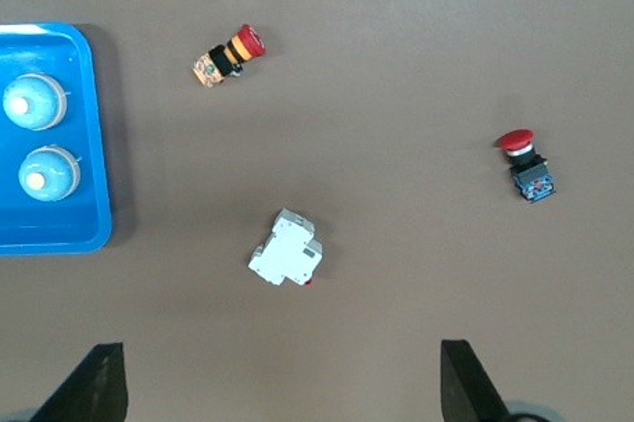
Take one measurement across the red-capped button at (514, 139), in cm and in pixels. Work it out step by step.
Physical size ≈ 3.8 cm
Edge pixels: (499, 145), (533, 134)
Size in pixels = √((533 - 499)² + (145 - 134)²) = 36 px
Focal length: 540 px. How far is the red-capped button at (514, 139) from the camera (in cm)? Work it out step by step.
Distance from the camera = focal length × physical size / size in pixels = 540 × 3.8 / 36 = 57.0 cm
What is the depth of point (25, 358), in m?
0.69
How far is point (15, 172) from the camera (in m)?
0.64
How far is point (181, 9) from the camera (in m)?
0.60
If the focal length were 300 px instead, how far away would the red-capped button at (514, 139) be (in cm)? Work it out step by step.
Distance from the camera = focal length × physical size / size in pixels = 300 × 3.8 / 36 = 31.7 cm
